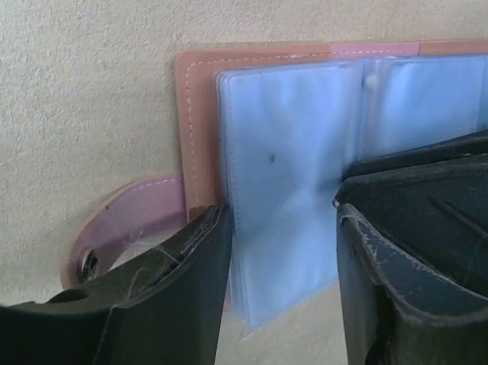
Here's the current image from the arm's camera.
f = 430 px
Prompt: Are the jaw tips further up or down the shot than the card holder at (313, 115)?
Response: Down

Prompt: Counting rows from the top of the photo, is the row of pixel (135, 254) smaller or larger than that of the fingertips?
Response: Larger

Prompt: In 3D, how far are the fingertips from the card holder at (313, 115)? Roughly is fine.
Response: About 4 centimetres

